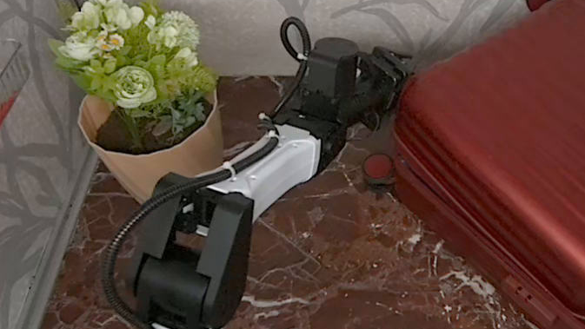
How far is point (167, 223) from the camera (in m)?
0.578
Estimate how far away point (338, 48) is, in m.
0.810
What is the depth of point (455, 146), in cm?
86.5
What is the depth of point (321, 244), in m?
1.008
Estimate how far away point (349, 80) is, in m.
0.828
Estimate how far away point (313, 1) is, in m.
1.141
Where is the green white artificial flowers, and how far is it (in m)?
(144, 60), 0.866 m
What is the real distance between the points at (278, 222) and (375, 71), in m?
0.309
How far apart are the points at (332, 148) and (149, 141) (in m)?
0.367
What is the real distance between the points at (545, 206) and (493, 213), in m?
0.072
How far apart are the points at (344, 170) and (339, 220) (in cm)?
10.3
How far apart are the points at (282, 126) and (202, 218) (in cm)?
17.5
